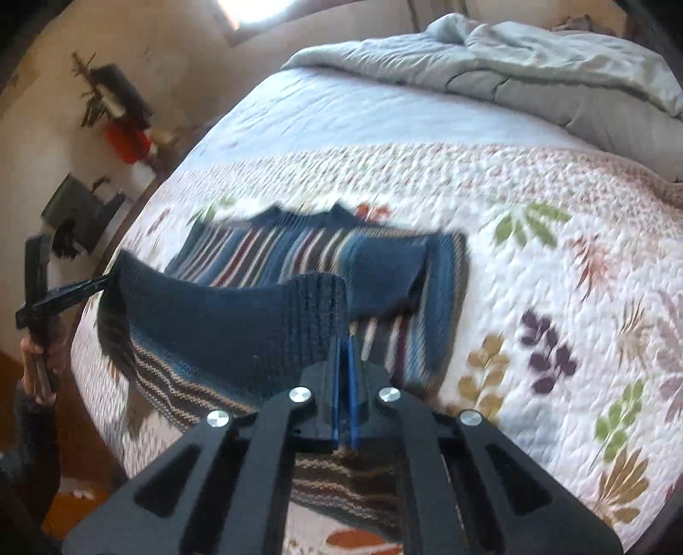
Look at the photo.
Work out how far pixel x=313, y=145 is from the camera's viewpoint.
A) 1664mm
B) 966mm
C) 560mm
D) 325mm
Answer: C) 560mm
So how far away from us is pixel x=519, y=164 in this picture?
A) 212mm
B) 470mm
C) 315mm
Answer: C) 315mm
Depth reading at pixel x=409, y=426?
A) 37mm
B) 22mm
C) 63mm
Answer: C) 63mm
what depth is pixel x=337, y=240 at
A) 154mm
B) 320mm
C) 669mm
D) 74mm
Answer: B) 320mm
